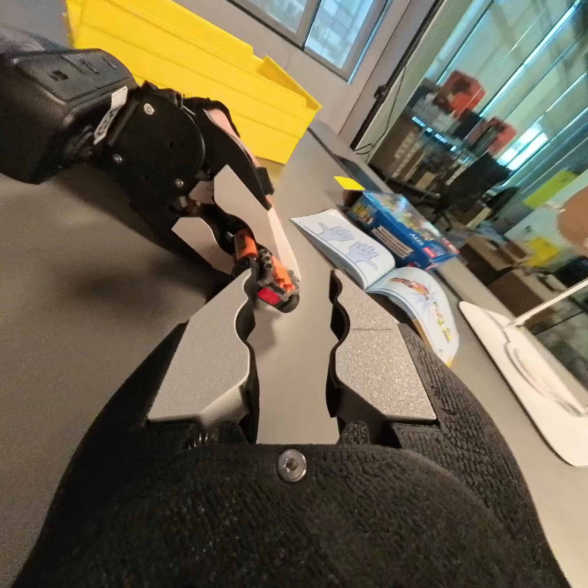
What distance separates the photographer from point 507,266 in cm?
238.8

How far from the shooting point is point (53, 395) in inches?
4.63

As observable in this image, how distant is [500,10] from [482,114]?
1438 millimetres

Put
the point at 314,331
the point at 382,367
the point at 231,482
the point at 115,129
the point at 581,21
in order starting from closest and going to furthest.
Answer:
the point at 231,482 → the point at 382,367 → the point at 115,129 → the point at 314,331 → the point at 581,21

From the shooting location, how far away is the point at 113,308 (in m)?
0.155

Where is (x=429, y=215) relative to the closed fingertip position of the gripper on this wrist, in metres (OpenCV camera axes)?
(2.088, -1.189, 3.639)

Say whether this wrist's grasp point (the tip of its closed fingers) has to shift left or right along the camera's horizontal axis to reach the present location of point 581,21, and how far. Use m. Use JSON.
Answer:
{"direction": "right", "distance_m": 4.213}

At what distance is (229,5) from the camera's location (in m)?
2.060

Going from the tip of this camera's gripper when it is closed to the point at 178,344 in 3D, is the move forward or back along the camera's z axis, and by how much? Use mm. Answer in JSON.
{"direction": "back", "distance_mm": 68}

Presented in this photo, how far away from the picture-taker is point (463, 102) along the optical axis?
3.097 metres

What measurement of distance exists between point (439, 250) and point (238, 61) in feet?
1.605

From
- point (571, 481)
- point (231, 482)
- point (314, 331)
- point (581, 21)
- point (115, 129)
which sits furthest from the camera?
point (581, 21)

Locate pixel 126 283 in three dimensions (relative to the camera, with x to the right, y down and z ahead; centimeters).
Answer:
(-11.6, -0.7, 17.0)

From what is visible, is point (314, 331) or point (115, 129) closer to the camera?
point (115, 129)

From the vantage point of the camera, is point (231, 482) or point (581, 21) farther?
point (581, 21)

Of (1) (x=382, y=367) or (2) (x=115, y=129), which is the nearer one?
(1) (x=382, y=367)

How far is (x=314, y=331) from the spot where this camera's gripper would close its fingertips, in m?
0.085

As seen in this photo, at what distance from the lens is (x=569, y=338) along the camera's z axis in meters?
3.093

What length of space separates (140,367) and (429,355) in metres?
0.091

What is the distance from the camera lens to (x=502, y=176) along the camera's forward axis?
9.728ft

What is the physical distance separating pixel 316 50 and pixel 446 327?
3490mm

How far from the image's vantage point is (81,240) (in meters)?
0.175

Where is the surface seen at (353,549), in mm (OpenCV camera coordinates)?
(10, 41, 40)

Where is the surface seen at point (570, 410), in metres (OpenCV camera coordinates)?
(0.376, 0.158, 0.335)

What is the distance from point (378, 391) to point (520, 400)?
363 mm

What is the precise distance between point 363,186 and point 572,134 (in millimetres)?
7453

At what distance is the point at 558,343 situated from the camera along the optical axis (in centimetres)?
277.4
